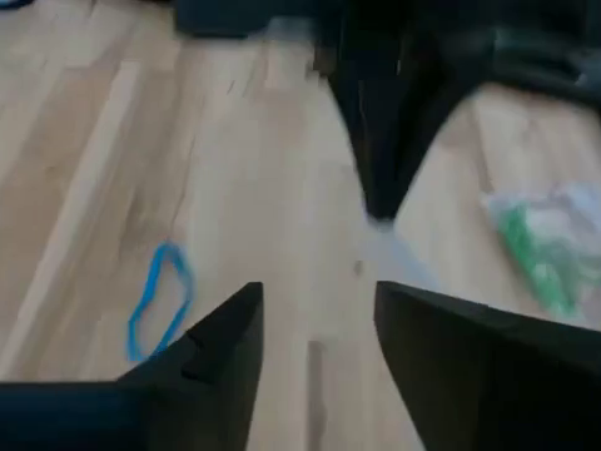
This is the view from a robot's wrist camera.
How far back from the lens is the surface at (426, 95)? Estimated at 6.6 inches.
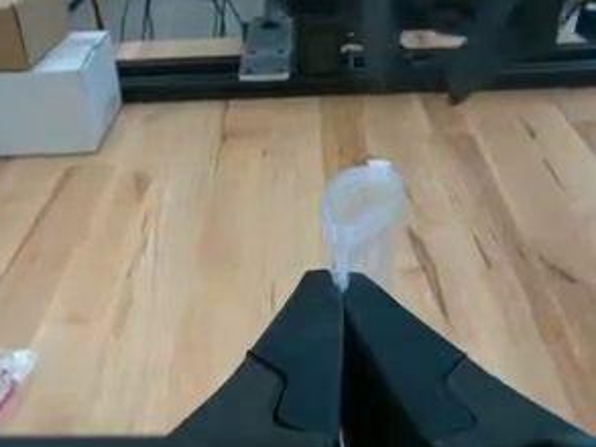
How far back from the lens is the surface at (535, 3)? Estimated at 11.1 inches.
